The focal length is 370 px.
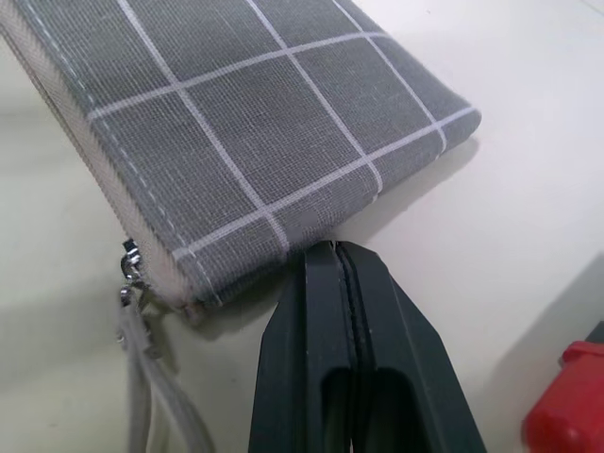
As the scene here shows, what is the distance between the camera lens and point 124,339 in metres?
0.08

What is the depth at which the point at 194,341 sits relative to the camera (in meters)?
0.09

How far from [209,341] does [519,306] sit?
0.09 m

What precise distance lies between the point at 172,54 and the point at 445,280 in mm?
95

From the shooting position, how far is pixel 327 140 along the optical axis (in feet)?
0.32

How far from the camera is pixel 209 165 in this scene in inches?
3.26

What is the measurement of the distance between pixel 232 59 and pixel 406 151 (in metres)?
0.05

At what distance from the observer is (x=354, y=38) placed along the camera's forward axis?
11.8 centimetres

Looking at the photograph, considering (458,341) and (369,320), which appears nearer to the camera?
(369,320)

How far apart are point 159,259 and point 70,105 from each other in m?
0.04

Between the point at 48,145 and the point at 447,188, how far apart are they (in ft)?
0.39

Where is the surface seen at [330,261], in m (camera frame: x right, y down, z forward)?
(0.007, 0.008, 0.079)

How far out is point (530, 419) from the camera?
0.09m

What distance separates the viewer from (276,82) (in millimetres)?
99

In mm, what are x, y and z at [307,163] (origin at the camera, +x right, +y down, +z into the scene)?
(2, -15, 91)

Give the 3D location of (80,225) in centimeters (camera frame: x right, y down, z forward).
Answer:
(-5.3, 0.0, 9.0)

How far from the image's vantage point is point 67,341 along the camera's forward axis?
8.0 cm

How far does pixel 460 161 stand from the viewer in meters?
0.13

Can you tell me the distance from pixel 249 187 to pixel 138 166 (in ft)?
0.08

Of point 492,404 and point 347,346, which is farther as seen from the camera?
point 492,404

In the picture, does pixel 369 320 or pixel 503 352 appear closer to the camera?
pixel 369 320
